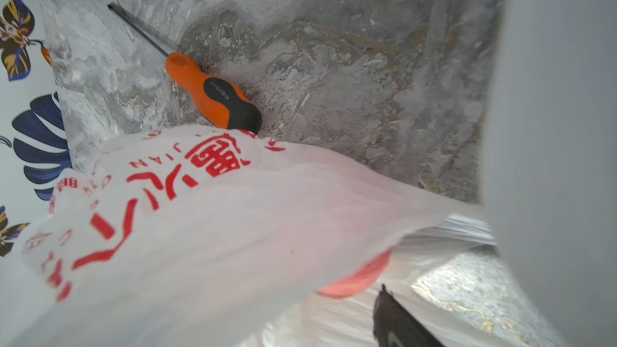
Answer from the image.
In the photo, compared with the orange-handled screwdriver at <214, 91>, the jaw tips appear lower.
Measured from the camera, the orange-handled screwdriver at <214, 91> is 6.8 inches away.
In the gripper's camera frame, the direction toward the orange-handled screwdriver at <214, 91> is up.
